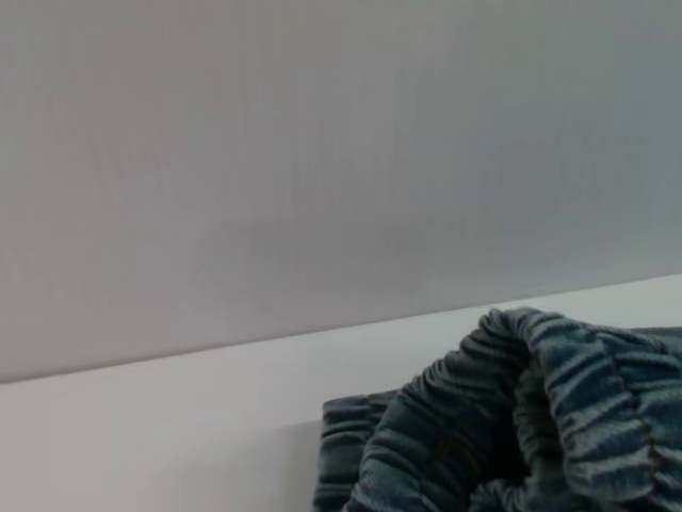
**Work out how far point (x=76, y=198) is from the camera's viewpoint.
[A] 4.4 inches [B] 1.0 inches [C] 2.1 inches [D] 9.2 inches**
[D]

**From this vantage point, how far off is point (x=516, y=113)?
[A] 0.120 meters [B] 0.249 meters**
[B]

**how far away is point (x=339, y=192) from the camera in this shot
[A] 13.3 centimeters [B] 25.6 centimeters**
[B]

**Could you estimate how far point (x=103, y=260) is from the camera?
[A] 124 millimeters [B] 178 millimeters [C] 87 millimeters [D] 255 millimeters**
[D]

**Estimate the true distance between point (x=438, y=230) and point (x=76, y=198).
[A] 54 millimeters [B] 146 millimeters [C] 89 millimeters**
[B]

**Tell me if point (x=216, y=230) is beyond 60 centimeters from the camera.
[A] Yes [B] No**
[B]

